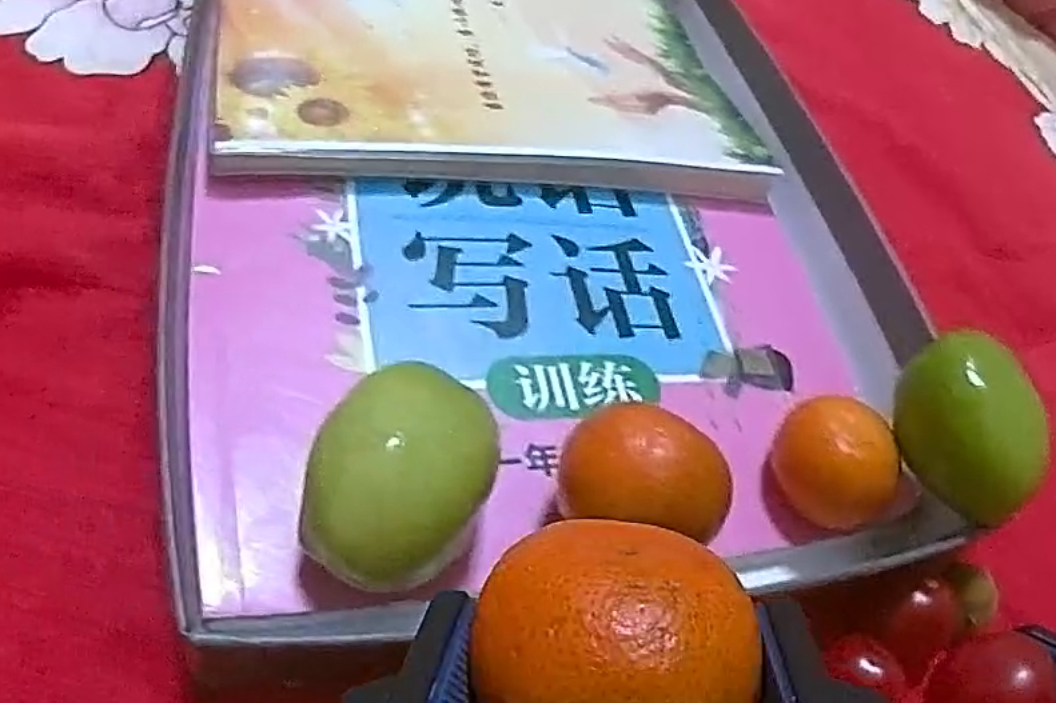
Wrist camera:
Looking at this photo's reflection in a mirror, which side of the picture is the tomato @ column 991, row 672 on, left or right? Answer in JSON.
Answer:
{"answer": "left"}
Along the image's horizontal, which way should someone push the green fruit @ column 406, row 462 to move it toward the smaller orange @ column 836, row 456, right or left? Answer in JSON.
Answer:
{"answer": "right"}
Seen from the reverse side of a transparent slide of this photo, which side of the smaller orange @ column 836, row 456 is the green fruit @ column 406, row 462 on: left or right? Answer in JSON.
Answer:
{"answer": "right"}
